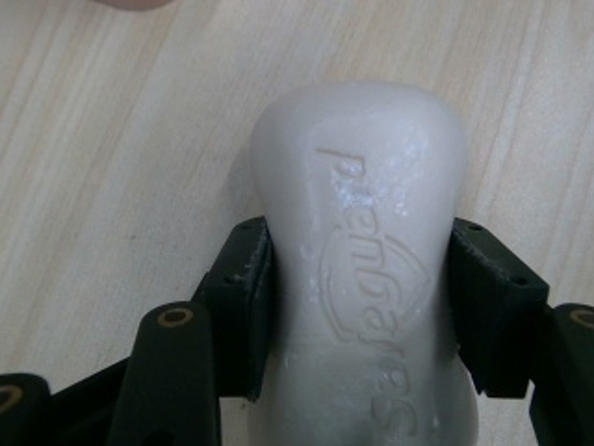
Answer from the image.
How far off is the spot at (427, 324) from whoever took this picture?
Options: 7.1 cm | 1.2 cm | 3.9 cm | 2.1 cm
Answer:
7.1 cm
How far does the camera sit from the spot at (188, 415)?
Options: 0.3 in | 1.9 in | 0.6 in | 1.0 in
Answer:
1.9 in
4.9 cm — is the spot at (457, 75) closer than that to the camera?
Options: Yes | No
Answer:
No
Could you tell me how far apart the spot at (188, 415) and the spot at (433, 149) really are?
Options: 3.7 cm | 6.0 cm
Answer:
6.0 cm
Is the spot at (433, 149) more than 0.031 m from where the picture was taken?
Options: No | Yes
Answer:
Yes
